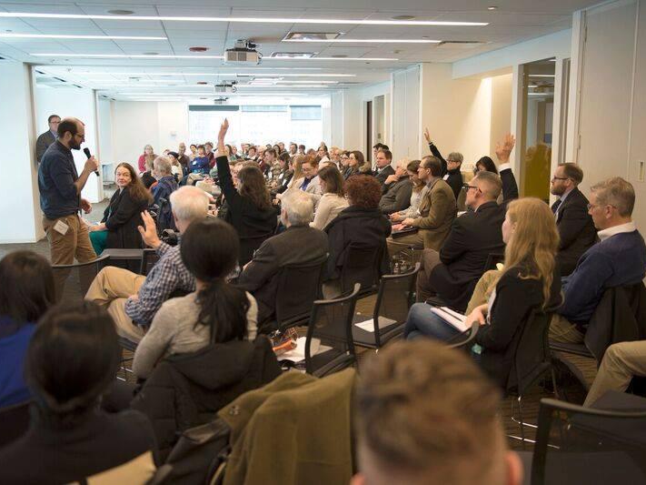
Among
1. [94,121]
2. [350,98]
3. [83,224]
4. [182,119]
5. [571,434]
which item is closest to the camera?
[571,434]

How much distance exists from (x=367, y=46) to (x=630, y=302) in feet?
23.9

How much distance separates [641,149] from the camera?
230 inches

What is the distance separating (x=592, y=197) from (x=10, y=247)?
9.01 meters

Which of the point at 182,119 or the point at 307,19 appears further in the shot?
the point at 182,119

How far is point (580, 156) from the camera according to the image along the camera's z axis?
6.94m

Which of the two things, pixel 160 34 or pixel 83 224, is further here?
pixel 160 34

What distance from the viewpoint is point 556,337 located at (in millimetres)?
3593

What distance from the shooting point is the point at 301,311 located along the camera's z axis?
3810 mm

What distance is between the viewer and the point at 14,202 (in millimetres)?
10154

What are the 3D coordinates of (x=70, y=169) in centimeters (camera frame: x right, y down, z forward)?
(-245, -70, 615)

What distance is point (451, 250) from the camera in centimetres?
446

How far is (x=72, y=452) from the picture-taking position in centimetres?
143

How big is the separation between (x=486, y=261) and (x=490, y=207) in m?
0.44

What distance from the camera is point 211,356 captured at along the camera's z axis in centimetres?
206

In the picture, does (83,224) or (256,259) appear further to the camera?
(83,224)

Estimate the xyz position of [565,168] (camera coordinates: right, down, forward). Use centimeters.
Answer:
(191, -58, 502)

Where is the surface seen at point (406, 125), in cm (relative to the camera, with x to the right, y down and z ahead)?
(175, -245, 1330)

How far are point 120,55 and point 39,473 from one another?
9.94 meters

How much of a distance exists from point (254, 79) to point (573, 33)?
385 inches

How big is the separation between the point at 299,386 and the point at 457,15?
6295 mm

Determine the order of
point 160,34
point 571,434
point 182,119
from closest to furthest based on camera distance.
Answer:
point 571,434 → point 160,34 → point 182,119

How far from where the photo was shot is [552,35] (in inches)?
340
